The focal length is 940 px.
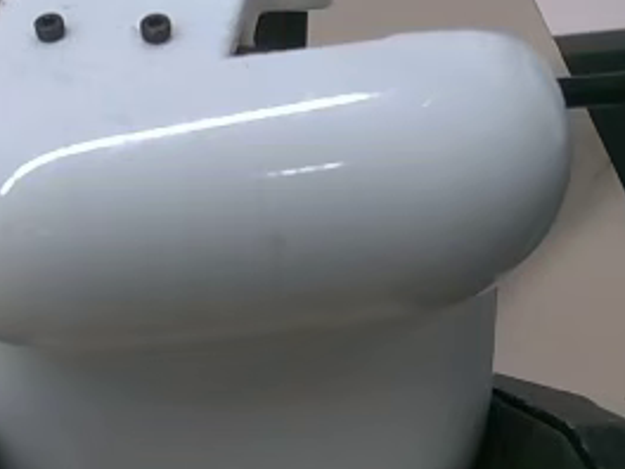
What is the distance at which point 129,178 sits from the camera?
0.07m

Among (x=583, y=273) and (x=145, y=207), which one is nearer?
(x=145, y=207)

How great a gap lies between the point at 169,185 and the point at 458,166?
20 millimetres

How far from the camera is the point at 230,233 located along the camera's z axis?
0.223 feet

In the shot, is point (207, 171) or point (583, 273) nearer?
point (207, 171)

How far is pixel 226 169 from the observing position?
0.223 ft

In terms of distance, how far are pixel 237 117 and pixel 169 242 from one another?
0.01 meters

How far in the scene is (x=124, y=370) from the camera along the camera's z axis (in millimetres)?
78

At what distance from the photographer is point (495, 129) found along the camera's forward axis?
0.07m

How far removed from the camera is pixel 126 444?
0.08 m

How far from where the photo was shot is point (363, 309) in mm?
74

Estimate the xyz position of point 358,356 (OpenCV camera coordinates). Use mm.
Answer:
(4, 10, 81)

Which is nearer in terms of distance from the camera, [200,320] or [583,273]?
[200,320]

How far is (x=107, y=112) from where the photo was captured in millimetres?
70

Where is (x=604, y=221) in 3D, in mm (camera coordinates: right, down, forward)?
(90, -3, 319)

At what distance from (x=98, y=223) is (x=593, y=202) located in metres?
0.29

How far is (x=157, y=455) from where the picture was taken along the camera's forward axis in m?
0.08

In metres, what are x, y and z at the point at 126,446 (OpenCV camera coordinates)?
(-0.017, 0.019, 0.082)

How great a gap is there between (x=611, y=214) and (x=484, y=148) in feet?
0.87
